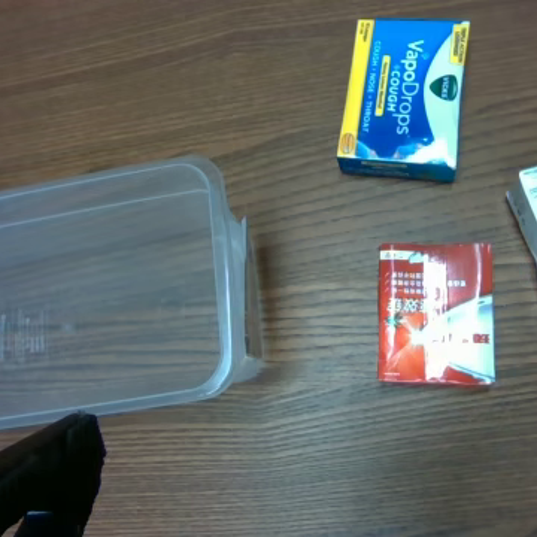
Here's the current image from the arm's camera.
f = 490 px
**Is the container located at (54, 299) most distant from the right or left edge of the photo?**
right

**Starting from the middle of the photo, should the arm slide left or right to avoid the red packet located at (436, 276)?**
left

